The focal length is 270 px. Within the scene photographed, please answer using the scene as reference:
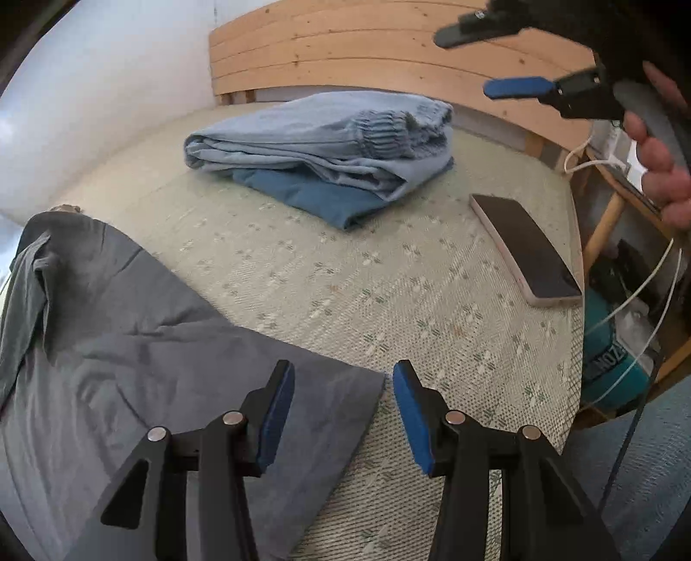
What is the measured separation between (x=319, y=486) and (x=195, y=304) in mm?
139

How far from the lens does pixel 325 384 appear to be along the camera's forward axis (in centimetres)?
13.8

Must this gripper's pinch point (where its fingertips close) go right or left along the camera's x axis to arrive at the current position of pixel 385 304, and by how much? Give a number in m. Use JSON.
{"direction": "right", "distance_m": 0.032}

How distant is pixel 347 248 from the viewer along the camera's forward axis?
0.225 meters

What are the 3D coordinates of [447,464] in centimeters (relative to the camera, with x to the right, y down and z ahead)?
(3.0, 4.7, 6.1)

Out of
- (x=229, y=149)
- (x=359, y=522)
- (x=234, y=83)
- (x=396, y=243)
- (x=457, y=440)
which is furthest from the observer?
(x=234, y=83)

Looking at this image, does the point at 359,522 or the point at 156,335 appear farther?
the point at 156,335

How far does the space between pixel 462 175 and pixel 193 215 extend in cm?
36.4

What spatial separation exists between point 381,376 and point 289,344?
5.8 centimetres

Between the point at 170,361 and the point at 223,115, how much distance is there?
0.966 meters

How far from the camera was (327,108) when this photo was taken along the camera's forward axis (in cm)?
27.8

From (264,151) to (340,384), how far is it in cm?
26.7

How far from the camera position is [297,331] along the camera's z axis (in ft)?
0.570

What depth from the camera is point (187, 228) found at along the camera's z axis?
0.255 meters

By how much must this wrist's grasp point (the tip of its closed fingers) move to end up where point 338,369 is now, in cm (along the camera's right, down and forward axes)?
(-0.1, 0.4, 1.4)

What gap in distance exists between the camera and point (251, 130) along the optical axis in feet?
0.835

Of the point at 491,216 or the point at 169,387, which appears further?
the point at 491,216

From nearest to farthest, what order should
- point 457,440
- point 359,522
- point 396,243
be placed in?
point 457,440 → point 359,522 → point 396,243

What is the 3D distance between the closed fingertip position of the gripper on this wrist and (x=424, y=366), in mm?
56

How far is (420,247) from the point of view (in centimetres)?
22.5

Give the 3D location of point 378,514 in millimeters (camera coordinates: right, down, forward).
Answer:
(17, 101, 94)

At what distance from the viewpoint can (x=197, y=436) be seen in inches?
2.64

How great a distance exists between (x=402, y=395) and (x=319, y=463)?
55mm

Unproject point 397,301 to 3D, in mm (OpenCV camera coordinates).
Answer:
(40, 2, 187)

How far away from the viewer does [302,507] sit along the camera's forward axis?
0.313ft

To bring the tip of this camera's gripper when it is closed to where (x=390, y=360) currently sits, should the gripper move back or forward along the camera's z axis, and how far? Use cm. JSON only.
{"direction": "forward", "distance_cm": 2.7}

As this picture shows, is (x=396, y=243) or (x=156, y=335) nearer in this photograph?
(x=156, y=335)
